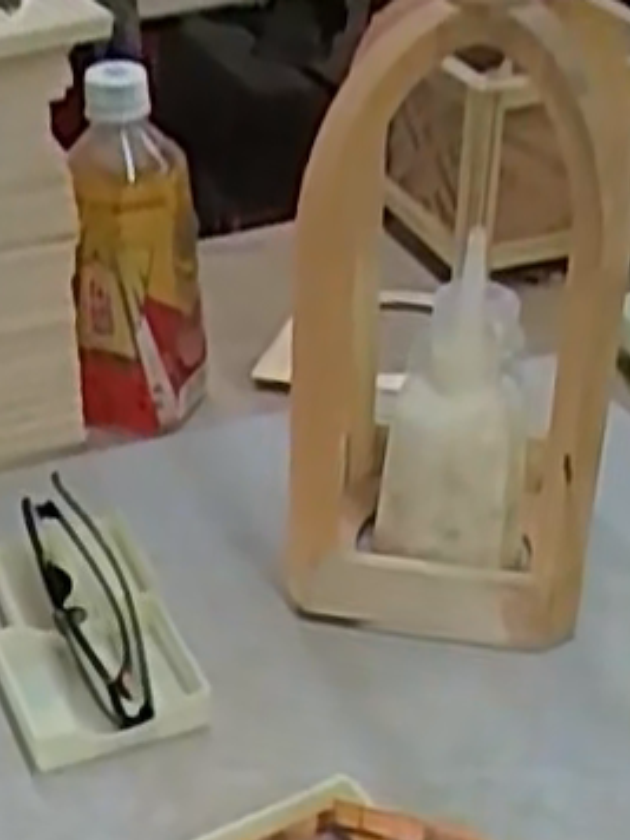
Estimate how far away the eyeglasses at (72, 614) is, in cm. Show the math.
Edge pixels: (51, 475), (132, 729)
Physical size ≈ 11.3 cm
Size in pixels = √((132 − 51)² + (729 − 475)²) = 267 px
Focal length ≈ 1560 px
Distance = focal length × physical size / size in pixels = 1560 × 11.3 / 267 = 66.0 cm
